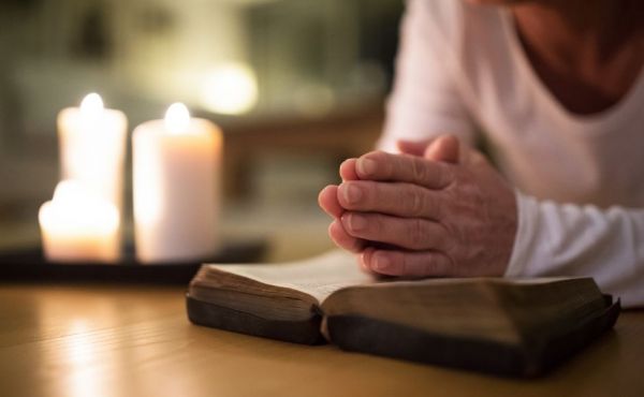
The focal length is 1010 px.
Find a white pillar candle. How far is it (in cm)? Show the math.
Position in the image: (176, 187)
Edge pixels: (174, 261), (178, 103)
Size in the image = sqrt((178 - 174)^2 + (261 - 103)^2) = 158 px
Real size ≈ 13.7 cm
Depth = focal length * real size / size in the image = 1010 * 13.7 / 158 = 87.6 cm
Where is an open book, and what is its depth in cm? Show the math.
Position in the image: (406, 312)
Edge pixels: (190, 296), (609, 328)
Size in the image = sqrt((609 - 190)^2 + (328 - 296)^2) = 420 px
Real size ≈ 23.3 cm
Depth = focal length * real size / size in the image = 1010 * 23.3 / 420 = 56.0 cm
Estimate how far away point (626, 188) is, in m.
1.094
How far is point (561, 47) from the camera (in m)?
1.042
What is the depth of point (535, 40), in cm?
105.9
